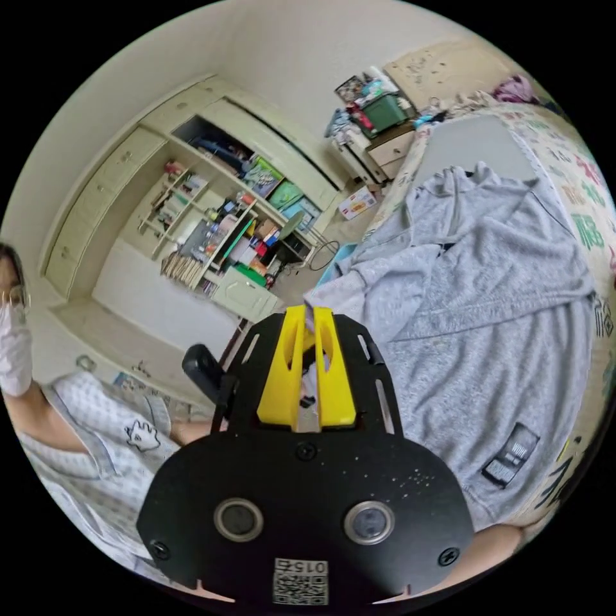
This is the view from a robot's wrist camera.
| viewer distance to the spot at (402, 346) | 0.3 meters |
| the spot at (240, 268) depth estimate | 2.1 meters |
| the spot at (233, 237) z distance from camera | 1.8 meters |
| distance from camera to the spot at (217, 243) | 1.7 meters |
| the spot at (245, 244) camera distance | 2.1 meters |
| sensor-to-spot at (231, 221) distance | 1.7 meters |
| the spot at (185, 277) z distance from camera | 1.6 meters |
